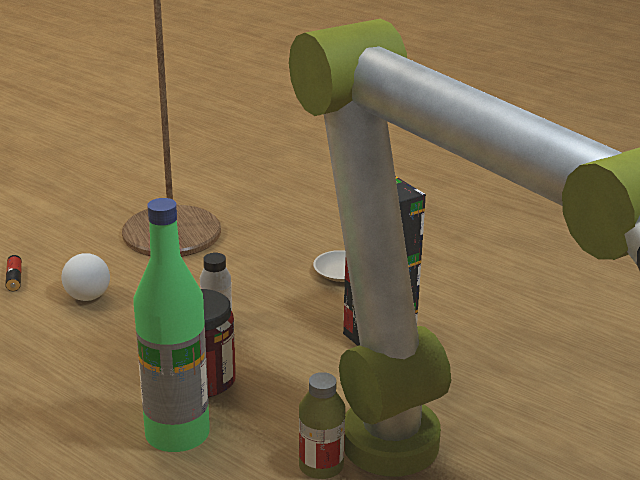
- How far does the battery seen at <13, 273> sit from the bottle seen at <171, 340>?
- About 0.47 metres, straight-line.
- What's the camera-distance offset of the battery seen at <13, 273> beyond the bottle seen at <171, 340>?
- Roughly 0.38 metres farther from the camera.
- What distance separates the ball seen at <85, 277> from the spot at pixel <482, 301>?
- ~0.56 metres
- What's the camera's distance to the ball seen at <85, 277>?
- Looks like 1.46 metres.
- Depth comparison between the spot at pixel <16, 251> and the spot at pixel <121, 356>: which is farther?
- The farther one is the spot at pixel <16, 251>.
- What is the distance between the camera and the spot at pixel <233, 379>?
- Its depth is about 1.32 metres.
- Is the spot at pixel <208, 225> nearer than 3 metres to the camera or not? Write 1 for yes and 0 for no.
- 1
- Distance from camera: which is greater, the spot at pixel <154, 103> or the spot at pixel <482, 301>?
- That would be the spot at pixel <154, 103>.
